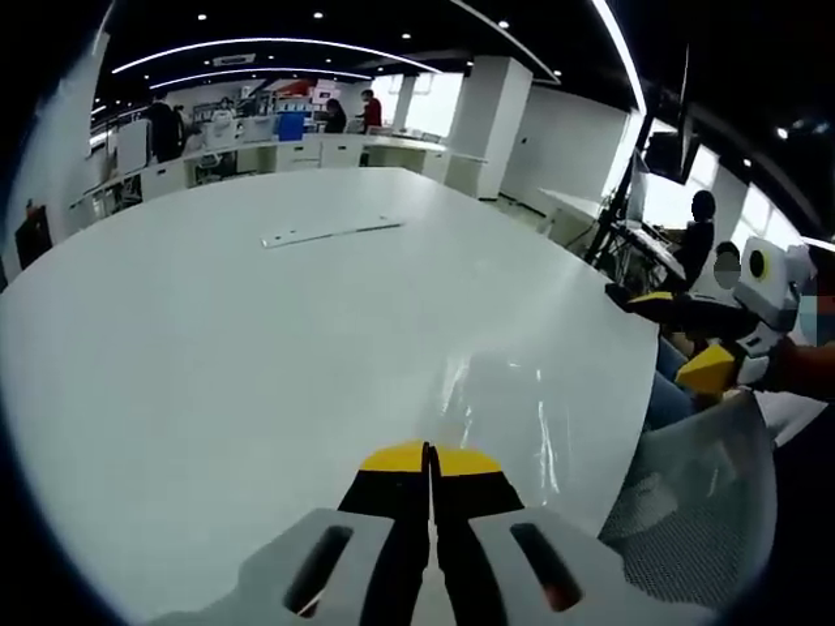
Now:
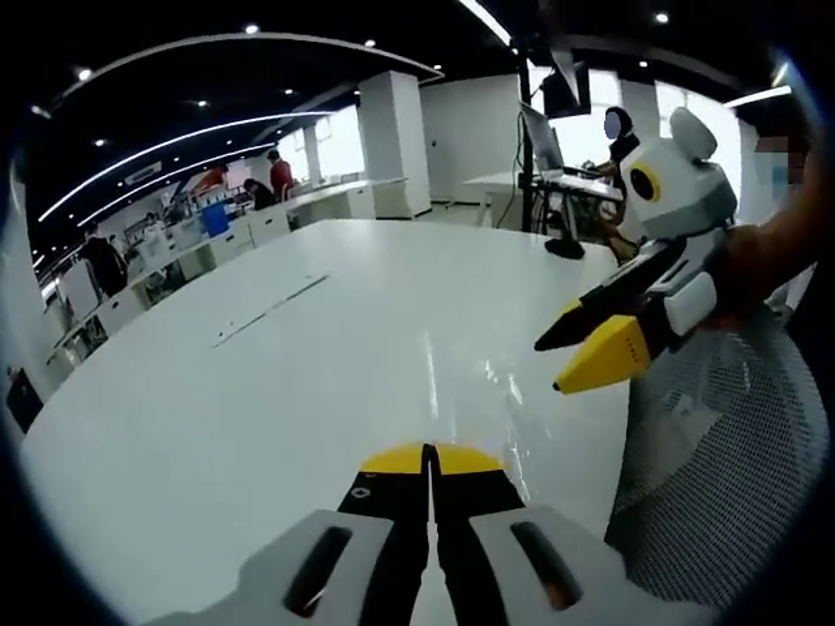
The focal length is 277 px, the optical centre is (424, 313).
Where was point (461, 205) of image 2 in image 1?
[525, 208]
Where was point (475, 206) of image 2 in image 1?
[539, 216]
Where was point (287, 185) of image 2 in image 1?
[373, 122]
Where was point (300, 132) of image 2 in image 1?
[400, 77]
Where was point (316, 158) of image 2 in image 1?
[406, 107]
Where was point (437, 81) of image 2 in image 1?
[551, 86]
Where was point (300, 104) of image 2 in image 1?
[411, 52]
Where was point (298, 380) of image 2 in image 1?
[355, 314]
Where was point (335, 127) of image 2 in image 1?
[436, 86]
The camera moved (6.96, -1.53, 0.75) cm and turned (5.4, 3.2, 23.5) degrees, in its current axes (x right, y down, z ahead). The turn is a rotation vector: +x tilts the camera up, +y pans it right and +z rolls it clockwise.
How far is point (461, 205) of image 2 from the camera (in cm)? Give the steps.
In image 1: (525, 208)
Lens distortion: too large to triangulate
Depth ~ 484.8 cm
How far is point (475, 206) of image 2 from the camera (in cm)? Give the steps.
In image 1: (539, 216)
Lens distortion: too large to triangulate
Depth ~ 467.9 cm
